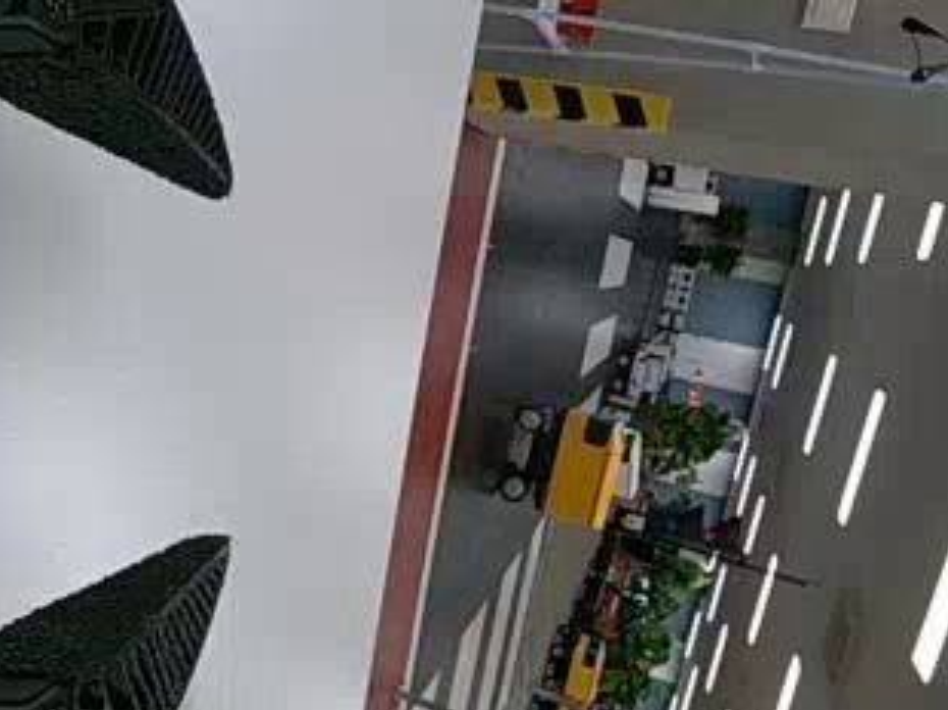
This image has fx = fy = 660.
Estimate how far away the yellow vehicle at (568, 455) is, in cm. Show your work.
True span ≈ 71.6 cm
Edge pixels: (554, 515), (579, 411)
Span in pixels = √((579 - 554)² + (515 - 411)²) = 107 px
Distance from the camera = focal length · true span / span in pixels = 660 · 71.6 / 107 = 441.6 cm
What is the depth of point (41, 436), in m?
0.252
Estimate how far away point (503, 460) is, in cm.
473.0
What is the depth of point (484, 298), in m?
3.556
